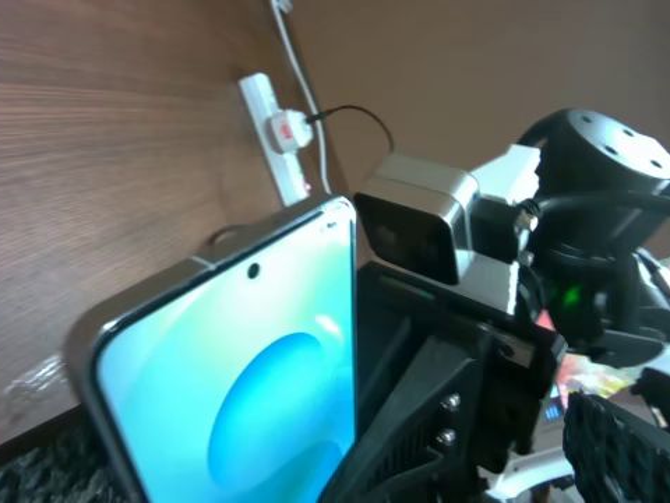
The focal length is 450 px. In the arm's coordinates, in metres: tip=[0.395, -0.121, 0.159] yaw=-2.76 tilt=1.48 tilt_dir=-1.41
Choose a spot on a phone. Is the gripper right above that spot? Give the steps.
Phone: pixel (210, 356)
Where the gripper would land: (266, 433)
Error right in the picture ≈ -0.028 m
Error up in the picture ≈ -0.001 m
Picture right, in the arm's axes = (cos(yaw), sin(yaw)) = (cos(-2.76), sin(-2.76)) = (-0.928, -0.372)
Picture up, in the arm's axes = (-sin(yaw), cos(yaw)) = (0.372, -0.928)
Move = error right × picture right + error up × picture up = -0.028 × (-0.928, -0.372) + (-0.001) × (0.372, -0.928) = (0.026, 0.011) m
Target = tip + move = (0.395, -0.121) + (0.026, 0.011) = (0.421, -0.110) m
Distance to move = √(0.026² + 0.011²) = 0.028 m
Lined up (within 0.02 m)? 0.028 ≥ 0.02, so no
